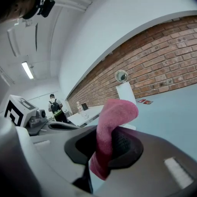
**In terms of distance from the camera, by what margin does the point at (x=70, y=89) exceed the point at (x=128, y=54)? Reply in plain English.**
by 1.40 metres

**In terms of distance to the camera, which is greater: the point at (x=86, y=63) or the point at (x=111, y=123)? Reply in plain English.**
The more distant is the point at (x=86, y=63).

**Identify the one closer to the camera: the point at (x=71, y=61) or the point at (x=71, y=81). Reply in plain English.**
The point at (x=71, y=61), I think.

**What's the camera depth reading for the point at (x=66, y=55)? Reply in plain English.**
The camera is 1.48 metres from the point at (x=66, y=55).

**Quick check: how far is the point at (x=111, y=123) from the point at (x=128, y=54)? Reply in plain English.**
About 0.76 metres.

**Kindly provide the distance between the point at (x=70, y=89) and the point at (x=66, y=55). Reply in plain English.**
I'd say 1.12 metres.

